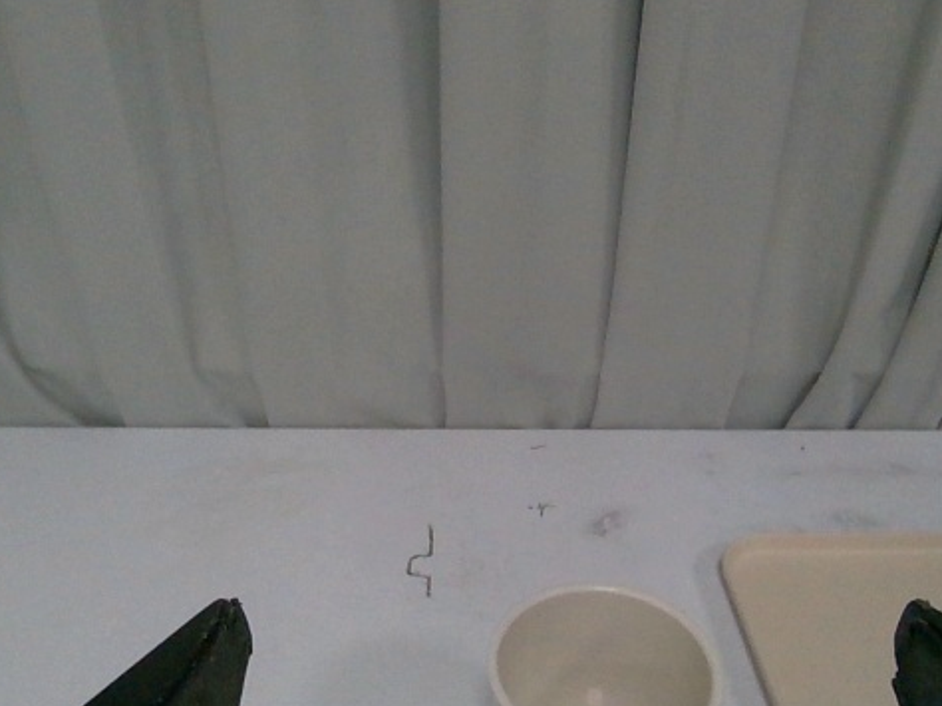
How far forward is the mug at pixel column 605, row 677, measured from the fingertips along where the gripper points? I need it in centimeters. Around 19.3 cm
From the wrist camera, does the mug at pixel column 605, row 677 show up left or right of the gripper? Right
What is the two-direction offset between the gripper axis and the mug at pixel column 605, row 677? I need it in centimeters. 5.0 cm to the right; 21.7 cm down
